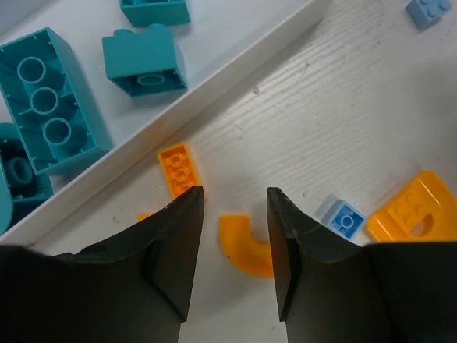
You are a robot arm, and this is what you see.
To retreat from the small light blue brick @ (x=343, y=218), should a gripper at the image's centre head right or left in the picture?
Options: right | left
left
After rotating the image 360 degrees, does the small light blue brick @ (x=343, y=218) appear to the left of the orange flat brick @ (x=180, y=167)?
Options: yes | no
no
